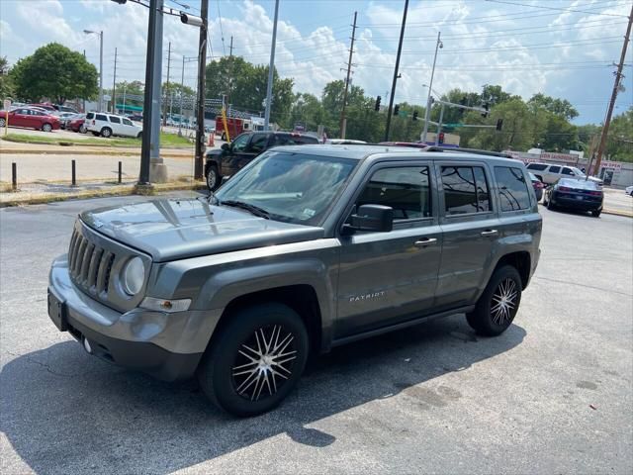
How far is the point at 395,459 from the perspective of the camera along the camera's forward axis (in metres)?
3.24

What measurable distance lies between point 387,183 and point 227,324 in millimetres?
1762

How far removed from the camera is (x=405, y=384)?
4.33 meters

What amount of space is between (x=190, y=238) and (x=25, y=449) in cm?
152

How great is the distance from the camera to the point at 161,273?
120 inches

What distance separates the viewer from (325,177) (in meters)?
4.21

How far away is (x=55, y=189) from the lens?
531 inches

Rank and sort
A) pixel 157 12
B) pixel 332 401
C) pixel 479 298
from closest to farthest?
pixel 332 401 → pixel 479 298 → pixel 157 12

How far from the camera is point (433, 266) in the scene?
4.54 m

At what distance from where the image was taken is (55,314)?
3.62 metres

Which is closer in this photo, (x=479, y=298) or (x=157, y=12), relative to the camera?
(x=479, y=298)

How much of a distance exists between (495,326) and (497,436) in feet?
6.75

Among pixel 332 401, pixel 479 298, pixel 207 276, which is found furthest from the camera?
pixel 479 298

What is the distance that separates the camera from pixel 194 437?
3.29 m

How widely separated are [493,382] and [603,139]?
39.5 m

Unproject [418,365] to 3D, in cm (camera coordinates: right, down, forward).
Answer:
(92, 115, 473)

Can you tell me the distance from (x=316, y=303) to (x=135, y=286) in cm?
124

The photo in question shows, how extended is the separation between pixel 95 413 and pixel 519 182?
4649 mm

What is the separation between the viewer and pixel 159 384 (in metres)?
3.94

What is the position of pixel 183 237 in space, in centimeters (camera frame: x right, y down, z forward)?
(-84, 0, 332)

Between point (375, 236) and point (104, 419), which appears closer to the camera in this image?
point (104, 419)

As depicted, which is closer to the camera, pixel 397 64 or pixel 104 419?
pixel 104 419

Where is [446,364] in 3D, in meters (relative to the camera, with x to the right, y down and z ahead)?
(1.19, 1.16, 4.82)
